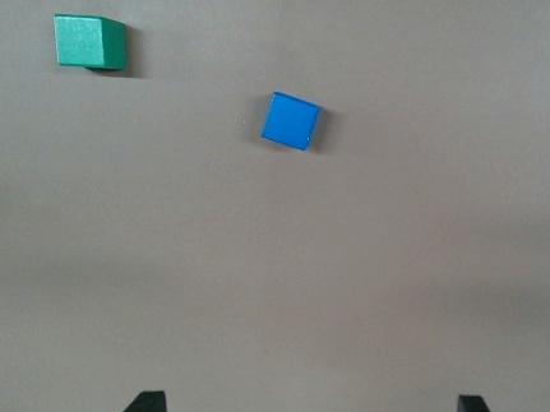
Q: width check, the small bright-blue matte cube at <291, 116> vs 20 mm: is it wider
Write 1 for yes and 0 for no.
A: 1
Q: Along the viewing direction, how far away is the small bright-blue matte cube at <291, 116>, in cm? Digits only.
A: 51.7
